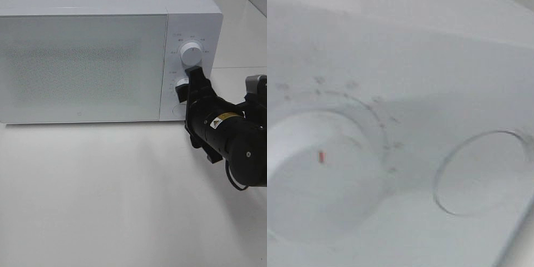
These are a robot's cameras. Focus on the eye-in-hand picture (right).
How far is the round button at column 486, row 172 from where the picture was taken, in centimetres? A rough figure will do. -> Approx. 19 cm.
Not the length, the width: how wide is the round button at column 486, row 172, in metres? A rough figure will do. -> Approx. 0.04 m.
